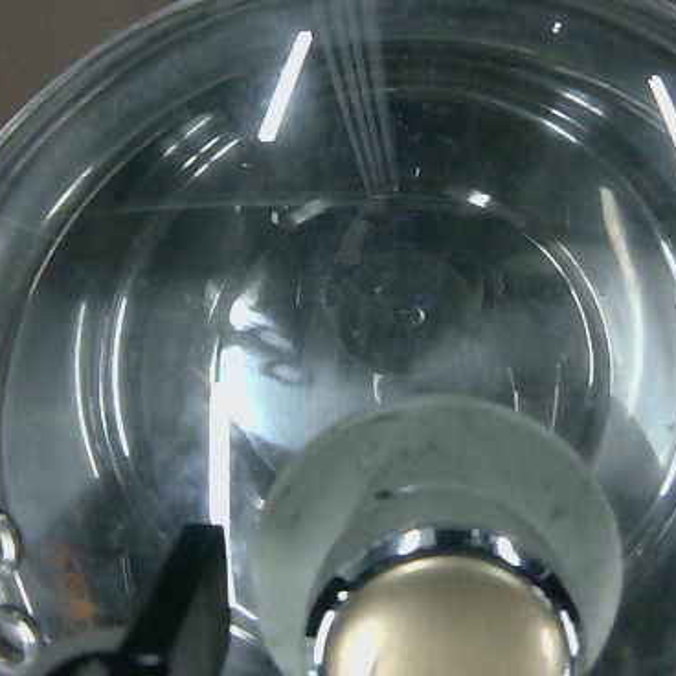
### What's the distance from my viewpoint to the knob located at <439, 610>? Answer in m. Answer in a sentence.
It's 0.127 m away.

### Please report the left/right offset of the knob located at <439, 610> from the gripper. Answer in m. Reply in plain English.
0.005 m left to line up with the knob located at <439, 610>.

